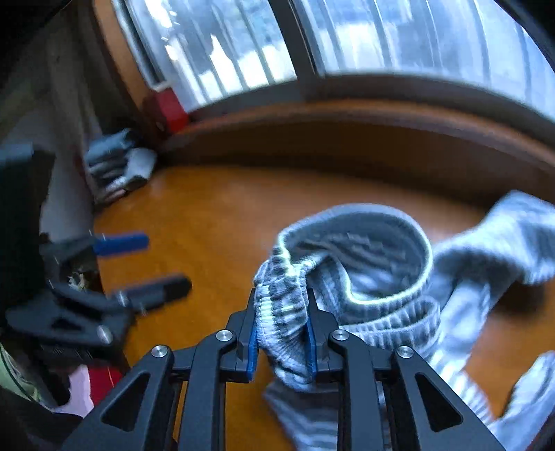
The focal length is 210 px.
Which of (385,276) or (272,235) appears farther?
(272,235)

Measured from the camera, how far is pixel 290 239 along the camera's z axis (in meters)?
0.123

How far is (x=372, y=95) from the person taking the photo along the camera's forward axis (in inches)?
10.87

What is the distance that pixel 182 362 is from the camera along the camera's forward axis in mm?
64

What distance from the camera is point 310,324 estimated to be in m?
0.088

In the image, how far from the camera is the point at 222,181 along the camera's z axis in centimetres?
40.1

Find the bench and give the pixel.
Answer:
(215, 208)

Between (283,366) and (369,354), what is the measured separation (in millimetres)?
42

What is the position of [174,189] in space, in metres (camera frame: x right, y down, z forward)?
(-0.254, -0.119, 0.468)

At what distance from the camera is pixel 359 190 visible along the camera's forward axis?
0.268 metres

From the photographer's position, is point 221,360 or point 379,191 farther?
point 379,191

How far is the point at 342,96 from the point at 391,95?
0.293 ft

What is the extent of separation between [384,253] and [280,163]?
0.984 ft

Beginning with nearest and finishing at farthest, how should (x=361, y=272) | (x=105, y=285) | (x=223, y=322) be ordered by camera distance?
(x=361, y=272), (x=223, y=322), (x=105, y=285)

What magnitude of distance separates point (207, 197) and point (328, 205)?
227mm

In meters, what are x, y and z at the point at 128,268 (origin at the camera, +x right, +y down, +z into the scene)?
(-0.274, 0.054, 0.314)

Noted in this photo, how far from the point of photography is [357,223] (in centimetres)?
12.4

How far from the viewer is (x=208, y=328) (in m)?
0.196
